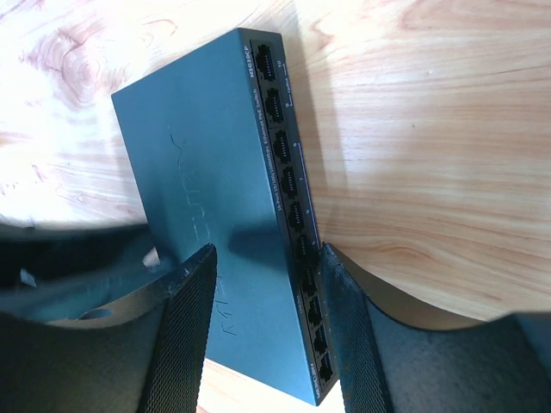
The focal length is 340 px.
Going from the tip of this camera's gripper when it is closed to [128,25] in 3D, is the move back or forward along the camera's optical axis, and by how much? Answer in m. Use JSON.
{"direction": "forward", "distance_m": 0.042}

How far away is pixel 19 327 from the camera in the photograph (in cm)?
3.8

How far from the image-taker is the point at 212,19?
0.152 metres

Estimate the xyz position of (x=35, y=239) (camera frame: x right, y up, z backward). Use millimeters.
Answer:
(-137, -20, -191)

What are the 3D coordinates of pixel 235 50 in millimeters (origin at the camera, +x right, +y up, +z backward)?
(-13, 55, -118)

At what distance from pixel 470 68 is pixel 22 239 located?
230mm

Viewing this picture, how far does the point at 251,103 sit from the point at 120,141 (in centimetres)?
15.2

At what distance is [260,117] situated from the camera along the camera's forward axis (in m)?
0.122

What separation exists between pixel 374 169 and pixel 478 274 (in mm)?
51

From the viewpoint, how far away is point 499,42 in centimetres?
9.2

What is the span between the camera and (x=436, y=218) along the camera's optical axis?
0.117 m

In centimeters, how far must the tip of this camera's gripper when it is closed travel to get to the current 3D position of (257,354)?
5.5

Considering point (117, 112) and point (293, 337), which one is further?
point (117, 112)

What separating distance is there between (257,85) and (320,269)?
8.0 cm

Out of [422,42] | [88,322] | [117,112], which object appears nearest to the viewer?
[88,322]

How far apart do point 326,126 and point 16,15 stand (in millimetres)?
308

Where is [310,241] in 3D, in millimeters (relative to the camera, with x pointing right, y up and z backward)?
(16, -15, -141)

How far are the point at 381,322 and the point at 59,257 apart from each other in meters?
0.203

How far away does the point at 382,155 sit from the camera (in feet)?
0.400

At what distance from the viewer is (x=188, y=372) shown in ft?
0.317

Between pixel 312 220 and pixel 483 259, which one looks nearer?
pixel 483 259

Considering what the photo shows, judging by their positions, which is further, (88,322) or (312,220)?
(312,220)

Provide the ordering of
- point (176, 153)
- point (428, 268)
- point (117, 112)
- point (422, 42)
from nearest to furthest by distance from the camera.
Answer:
point (422, 42) < point (428, 268) < point (176, 153) < point (117, 112)

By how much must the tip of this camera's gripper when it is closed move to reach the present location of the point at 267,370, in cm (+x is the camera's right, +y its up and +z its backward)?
(-0.1, -6.1, -1.3)

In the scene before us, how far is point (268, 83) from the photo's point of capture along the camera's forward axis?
0.125 m

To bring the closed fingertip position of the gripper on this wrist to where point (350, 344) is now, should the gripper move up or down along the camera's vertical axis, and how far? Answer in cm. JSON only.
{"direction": "down", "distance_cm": 2.0}

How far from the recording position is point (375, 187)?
127mm
